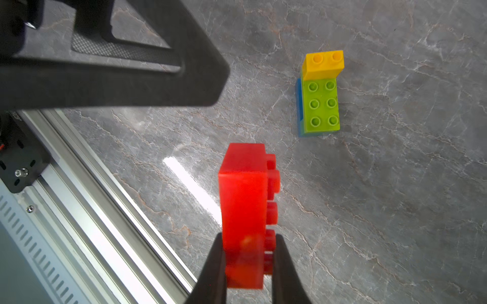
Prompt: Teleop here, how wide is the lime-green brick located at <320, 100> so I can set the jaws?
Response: 3.2 centimeters

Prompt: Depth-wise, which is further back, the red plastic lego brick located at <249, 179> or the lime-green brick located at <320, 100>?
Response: the lime-green brick

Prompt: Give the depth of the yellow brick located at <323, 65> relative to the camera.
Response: 15.1 centimeters

